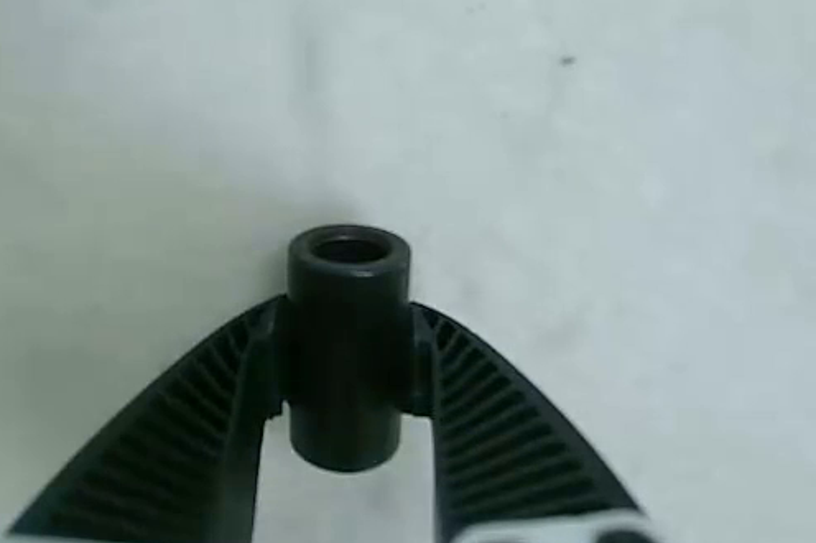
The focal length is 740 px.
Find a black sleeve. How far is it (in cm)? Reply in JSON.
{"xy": [352, 275], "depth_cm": 11.9}
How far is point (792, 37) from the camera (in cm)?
14.7
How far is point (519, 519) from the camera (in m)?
0.09
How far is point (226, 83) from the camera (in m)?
0.14
